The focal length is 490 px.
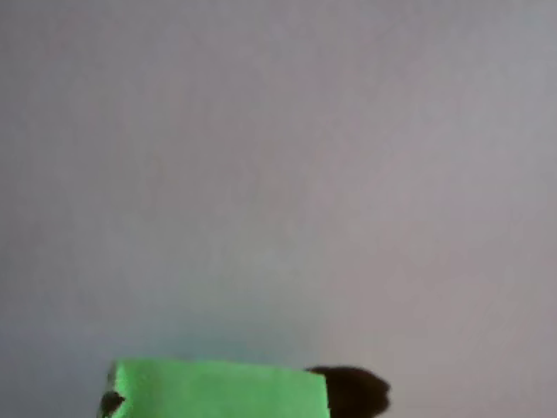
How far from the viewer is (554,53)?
7.7cm

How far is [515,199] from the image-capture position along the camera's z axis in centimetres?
8.4

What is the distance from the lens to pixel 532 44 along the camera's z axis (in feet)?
0.251

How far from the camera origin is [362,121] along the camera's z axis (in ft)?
0.262
